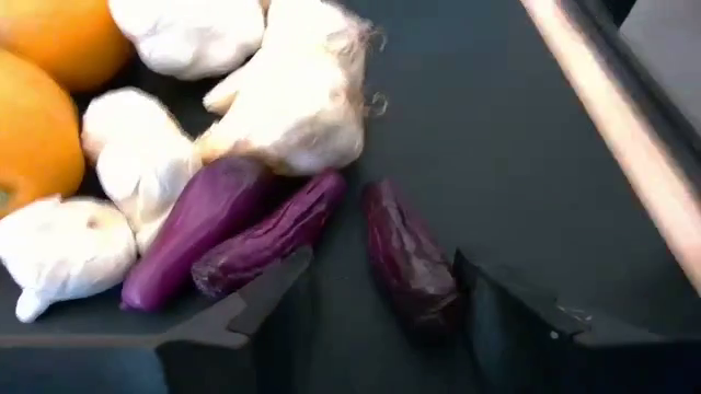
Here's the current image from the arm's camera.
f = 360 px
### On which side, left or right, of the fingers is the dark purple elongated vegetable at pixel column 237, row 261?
Left.

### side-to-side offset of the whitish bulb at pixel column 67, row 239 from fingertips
Left 0.089 metres.

